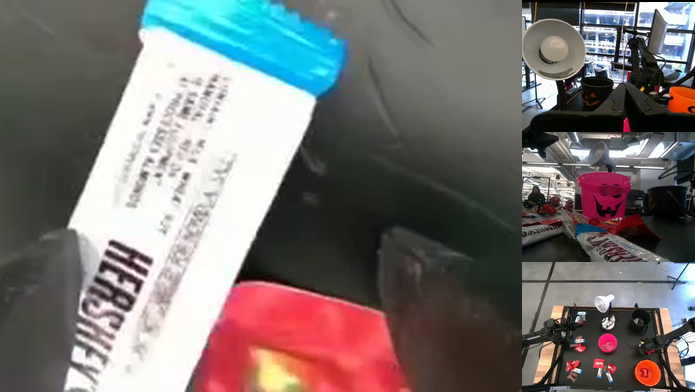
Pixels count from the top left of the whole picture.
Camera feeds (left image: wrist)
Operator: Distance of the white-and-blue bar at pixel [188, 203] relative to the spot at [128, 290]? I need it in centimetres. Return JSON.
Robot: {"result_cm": 1.8}
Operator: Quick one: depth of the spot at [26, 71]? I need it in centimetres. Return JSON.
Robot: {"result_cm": 10.6}
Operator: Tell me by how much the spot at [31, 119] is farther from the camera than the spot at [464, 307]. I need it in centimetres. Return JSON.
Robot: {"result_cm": 2.2}
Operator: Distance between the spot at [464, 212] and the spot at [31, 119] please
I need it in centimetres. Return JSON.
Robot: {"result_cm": 7.7}
